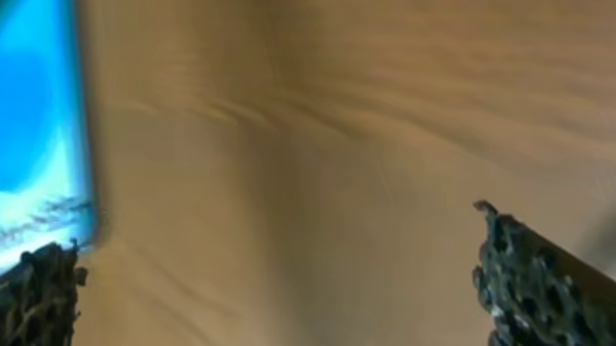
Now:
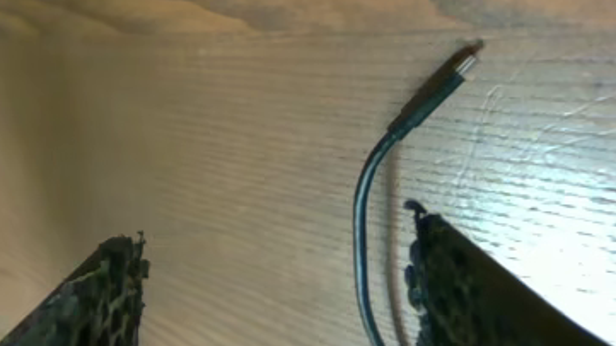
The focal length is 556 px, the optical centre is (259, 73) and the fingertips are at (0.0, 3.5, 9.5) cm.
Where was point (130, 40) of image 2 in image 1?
[357, 144]
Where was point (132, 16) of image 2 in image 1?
[359, 125]
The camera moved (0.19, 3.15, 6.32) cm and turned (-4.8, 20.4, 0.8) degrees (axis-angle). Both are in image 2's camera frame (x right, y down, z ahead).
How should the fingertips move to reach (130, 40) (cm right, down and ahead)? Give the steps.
In image 1: (357, 144)
Lens distortion: small
Corrected for the turn = (357, 144) rotated by (4.8, -20.4, -0.8) degrees = (157, 97)
Disparity in y = 97 - 40 = 57 px
Pixels from centre = 97 - 73 = 24 px
Depth = (focal length * move down - pixels from centre * move ahead) / disparity = (556 * 3.15 - 24 * 6.32) / 57 = (1751.4 - 151.68) / 57 = 1599.72 / 57 = 28.1 cm
Right of the camera = (x - centre x) * depth / focal length = (130 - 259) * 28.1 / 556 = -6.5 cm
Down from the camera = (y - centre y) * depth / focal length = (40 - 73) * 28.1 / 556 = -1.7 cm
Offset = (right, down, depth) - fingertips = (-6.5, -1.7, 28.1) - (0.0, 3.5, 9.5) = (-6.5, -5.2, 18.6) cm
Between the fingers? no
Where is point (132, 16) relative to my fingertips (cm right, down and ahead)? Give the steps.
In image 1: (359, 125)
Lens distortion: small
Corrected for the turn = (359, 125) rotated by (4.8, -20.4, -0.8) degrees = (159, 78)
Disparity in y = 78 - 16 = 62 px
Pixels from centre = 78 - 73 = 5 px
Depth = (focal length * move down - pixels from centre * move ahead) / disparity = (556 * 3.15 - 5 * 6.32) / 62 = (1751.4 - 31.6) / 62 = 1719.8 / 62 = 27.7 cm
Right of the camera = (x - centre x) * depth / focal length = (132 - 259) * 27.7 / 556 = -6.3 cm
Down from the camera = (y - centre y) * depth / focal length = (16 - 73) * 27.7 / 556 = -2.8 cm
Offset = (right, down, depth) - fingertips = (-6.3, -2.8, 27.7) - (0.0, 3.5, 9.5) = (-6.3, -6.3, 18.2) cm
Between the fingers? no
